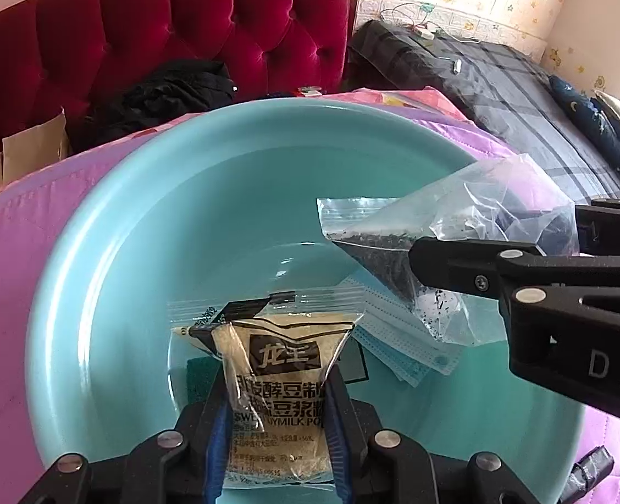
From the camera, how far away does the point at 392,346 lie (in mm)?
197

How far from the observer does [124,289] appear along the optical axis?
0.155 metres

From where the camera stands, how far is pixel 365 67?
1157mm

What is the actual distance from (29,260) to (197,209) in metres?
0.165

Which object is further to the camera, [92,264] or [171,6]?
[171,6]

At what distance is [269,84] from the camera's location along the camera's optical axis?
96.0cm

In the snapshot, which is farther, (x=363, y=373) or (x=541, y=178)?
(x=363, y=373)

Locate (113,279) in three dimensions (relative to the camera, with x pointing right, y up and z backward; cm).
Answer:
(-9.7, -1.2, -14.7)

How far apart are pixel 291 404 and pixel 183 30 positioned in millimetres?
978

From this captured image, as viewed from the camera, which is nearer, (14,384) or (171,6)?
(14,384)

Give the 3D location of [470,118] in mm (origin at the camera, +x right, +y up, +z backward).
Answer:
(470, 394, -851)

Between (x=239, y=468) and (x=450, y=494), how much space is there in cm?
6.5

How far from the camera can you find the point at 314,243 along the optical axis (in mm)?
239

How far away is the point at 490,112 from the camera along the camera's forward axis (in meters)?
0.864

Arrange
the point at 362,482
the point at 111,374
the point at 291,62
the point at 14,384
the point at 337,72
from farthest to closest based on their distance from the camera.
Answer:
the point at 337,72
the point at 291,62
the point at 14,384
the point at 111,374
the point at 362,482

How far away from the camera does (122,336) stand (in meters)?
0.149

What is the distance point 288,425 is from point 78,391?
0.285 feet

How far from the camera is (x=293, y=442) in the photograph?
9.6 centimetres

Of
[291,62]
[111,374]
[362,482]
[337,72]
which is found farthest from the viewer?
[337,72]

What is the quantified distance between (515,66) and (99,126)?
1721 millimetres

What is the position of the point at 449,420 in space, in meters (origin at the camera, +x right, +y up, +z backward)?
(0.093, -0.105, -0.185)

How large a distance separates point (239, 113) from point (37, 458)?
259 mm

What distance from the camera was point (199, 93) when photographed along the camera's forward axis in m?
0.721
